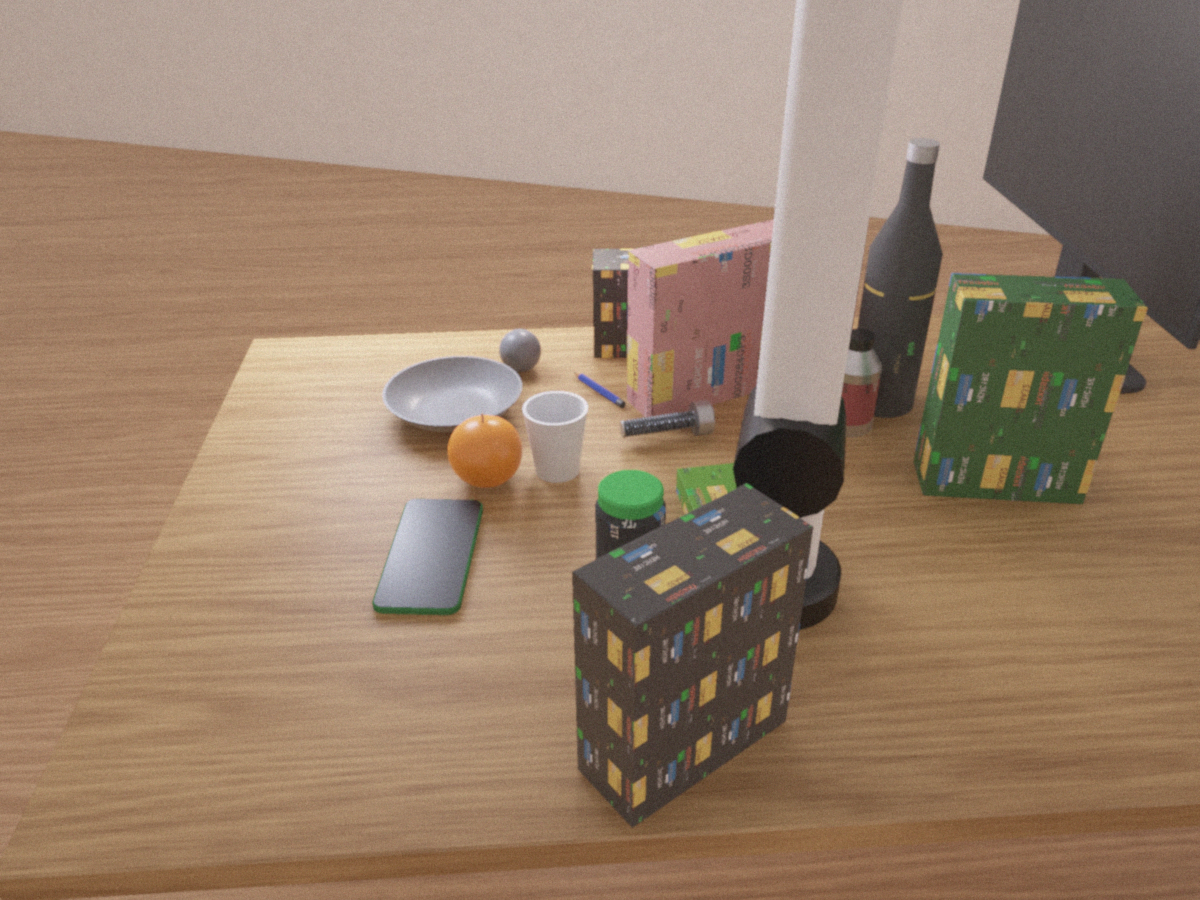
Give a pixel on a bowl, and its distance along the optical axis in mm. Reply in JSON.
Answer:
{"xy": [451, 391], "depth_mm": 1177}

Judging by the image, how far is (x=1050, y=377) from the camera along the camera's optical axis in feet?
3.006

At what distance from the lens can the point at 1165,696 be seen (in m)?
0.781

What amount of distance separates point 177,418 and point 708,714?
2.016 metres

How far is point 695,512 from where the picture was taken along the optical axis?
26.34 inches

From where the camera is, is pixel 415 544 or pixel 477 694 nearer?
pixel 477 694

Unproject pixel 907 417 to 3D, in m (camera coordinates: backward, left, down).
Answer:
(-1.129, -0.350, -0.037)

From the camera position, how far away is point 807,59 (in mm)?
617

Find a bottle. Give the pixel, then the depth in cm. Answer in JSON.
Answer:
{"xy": [860, 383], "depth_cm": 105.7}

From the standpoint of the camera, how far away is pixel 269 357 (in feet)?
4.132

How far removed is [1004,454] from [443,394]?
618 millimetres

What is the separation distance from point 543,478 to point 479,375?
213 mm

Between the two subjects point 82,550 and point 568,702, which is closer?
point 568,702

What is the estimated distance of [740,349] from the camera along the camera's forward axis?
113.1cm

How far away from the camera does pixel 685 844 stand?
0.686 metres

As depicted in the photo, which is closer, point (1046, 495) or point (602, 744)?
point (602, 744)

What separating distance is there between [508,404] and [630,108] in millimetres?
2642

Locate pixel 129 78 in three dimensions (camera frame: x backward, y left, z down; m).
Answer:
(-4.054, 1.922, -1.518)

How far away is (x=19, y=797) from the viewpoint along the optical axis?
147.2 cm
